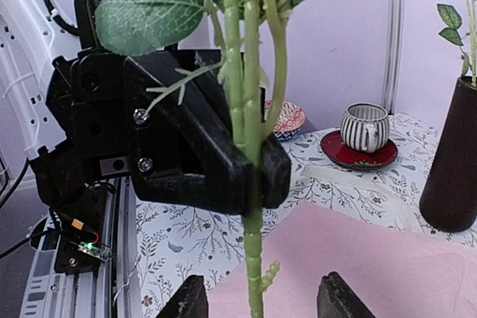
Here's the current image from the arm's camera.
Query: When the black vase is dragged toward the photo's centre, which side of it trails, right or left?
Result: Right.
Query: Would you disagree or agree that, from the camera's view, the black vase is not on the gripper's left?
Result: Agree.
